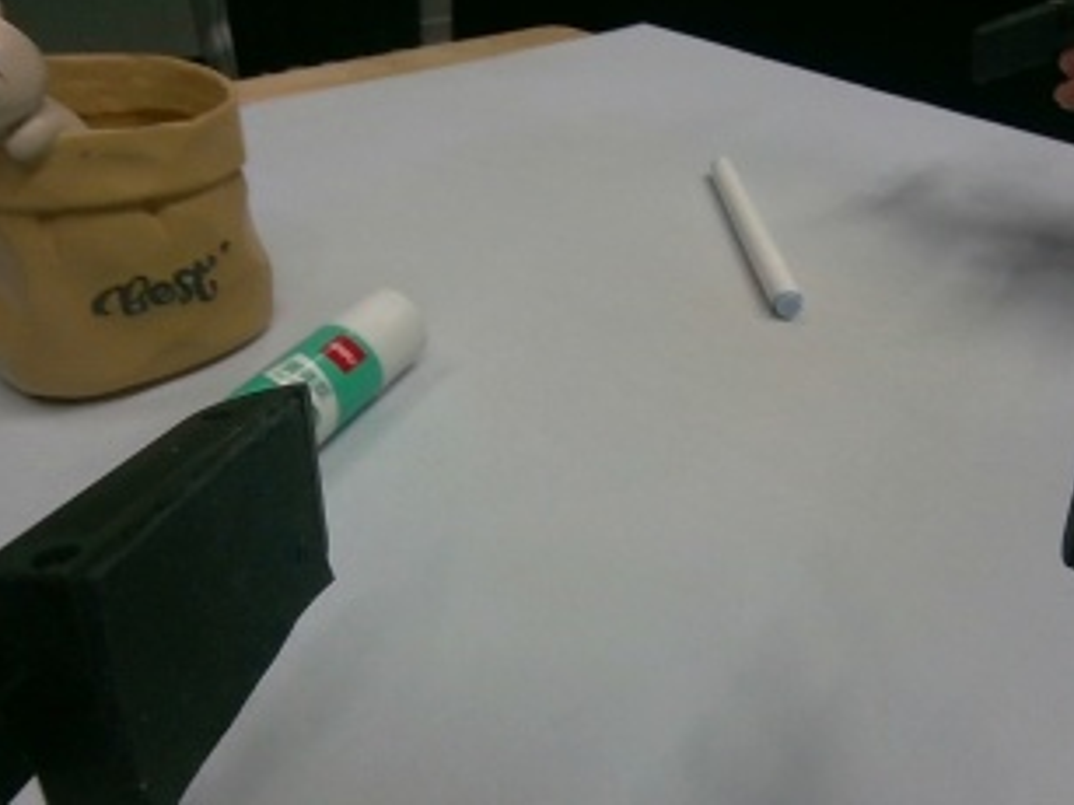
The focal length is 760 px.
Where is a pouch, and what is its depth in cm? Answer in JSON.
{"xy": [99, 229], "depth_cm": 19.5}
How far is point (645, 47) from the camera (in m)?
0.629
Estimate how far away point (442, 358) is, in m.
0.255
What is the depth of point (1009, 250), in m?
0.385
